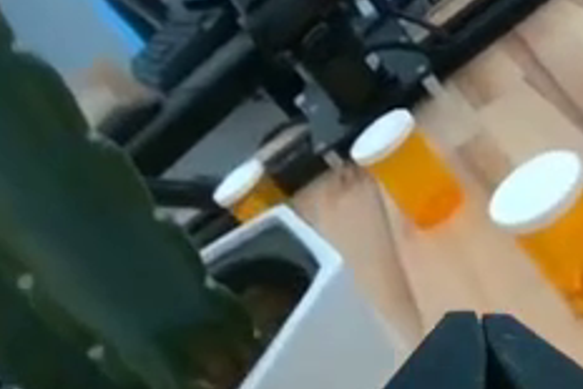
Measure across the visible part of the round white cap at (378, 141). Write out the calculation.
True span ≈ 4.5 cm
Edges: (355, 161), (410, 114)
Apparent span = sqrt((410 - 355)^2 + (161 - 114)^2) = 72 px
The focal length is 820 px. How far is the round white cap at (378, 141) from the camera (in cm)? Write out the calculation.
Distance from the camera = focal length * true span / apparent span = 820 * 4.5 / 72 = 51.2 cm
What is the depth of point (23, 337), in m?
0.222
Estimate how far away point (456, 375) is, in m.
0.084
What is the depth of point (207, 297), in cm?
25.4
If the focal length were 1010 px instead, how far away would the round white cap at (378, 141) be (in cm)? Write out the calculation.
Distance from the camera = focal length * true span / apparent span = 1010 * 4.5 / 72 = 63.1 cm
